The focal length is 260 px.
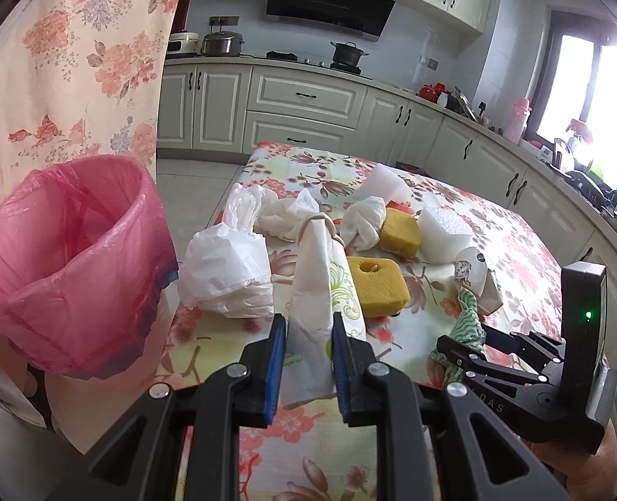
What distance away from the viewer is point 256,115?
4.981 feet

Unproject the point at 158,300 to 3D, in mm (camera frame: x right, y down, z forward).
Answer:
(-164, 53, 243)

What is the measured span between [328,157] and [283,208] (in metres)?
0.30

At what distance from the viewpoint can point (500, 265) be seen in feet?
1.17

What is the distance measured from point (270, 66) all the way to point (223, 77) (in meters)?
0.31

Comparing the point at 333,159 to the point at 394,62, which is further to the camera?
the point at 394,62

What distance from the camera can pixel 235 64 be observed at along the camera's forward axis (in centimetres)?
127.4

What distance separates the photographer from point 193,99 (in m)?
1.40

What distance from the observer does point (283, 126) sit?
1.57 meters

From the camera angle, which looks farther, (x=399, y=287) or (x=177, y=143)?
(x=177, y=143)

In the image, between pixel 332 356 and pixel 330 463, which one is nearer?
pixel 332 356

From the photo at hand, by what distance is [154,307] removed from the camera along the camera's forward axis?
8.96 inches

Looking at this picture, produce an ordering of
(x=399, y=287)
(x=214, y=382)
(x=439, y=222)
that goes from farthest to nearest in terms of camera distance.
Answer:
(x=439, y=222) > (x=399, y=287) > (x=214, y=382)

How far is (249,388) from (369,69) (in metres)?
2.29

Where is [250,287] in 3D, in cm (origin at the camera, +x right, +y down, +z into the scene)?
(-4.2, 2.6, 18.0)

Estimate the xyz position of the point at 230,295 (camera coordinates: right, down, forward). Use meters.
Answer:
(-0.055, 0.032, 0.176)

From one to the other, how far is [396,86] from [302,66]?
37.63 inches

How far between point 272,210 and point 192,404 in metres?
0.23

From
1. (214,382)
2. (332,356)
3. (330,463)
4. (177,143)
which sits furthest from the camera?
(177,143)

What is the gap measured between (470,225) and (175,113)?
185.3 centimetres

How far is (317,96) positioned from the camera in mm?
1442

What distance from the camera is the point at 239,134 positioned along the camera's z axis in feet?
5.25

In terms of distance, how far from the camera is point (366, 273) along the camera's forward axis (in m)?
0.23
